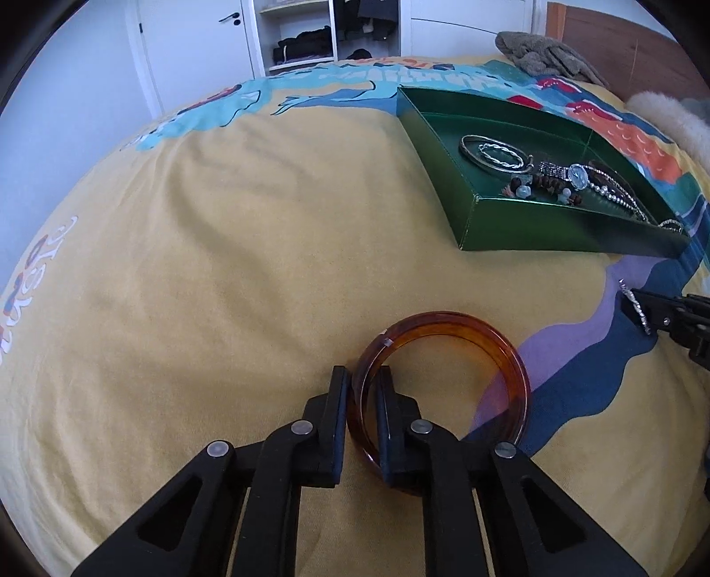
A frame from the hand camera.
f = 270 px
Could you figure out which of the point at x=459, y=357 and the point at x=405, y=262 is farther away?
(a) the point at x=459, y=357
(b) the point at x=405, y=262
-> b
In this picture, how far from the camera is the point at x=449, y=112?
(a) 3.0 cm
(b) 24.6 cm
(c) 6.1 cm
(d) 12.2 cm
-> b
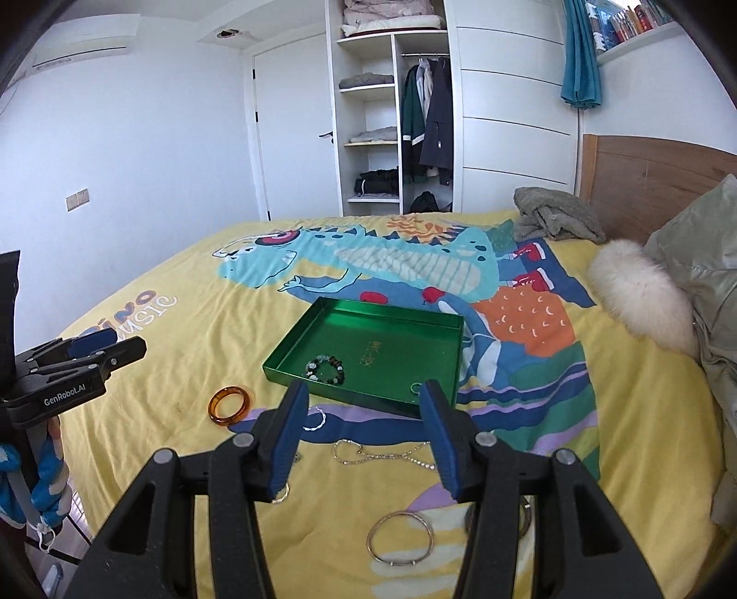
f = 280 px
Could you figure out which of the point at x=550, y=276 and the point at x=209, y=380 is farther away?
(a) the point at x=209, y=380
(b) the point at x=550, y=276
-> b
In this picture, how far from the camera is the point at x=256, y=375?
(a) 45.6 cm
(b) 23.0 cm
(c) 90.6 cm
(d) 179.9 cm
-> a
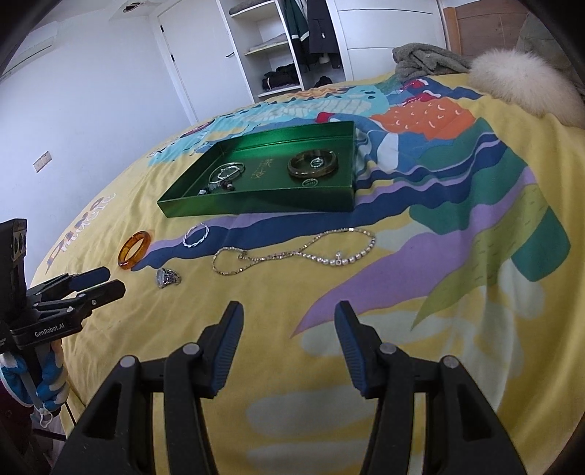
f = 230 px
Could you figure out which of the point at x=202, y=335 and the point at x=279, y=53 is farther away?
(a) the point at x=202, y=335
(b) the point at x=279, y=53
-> b
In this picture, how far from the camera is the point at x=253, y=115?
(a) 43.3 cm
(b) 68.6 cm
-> b
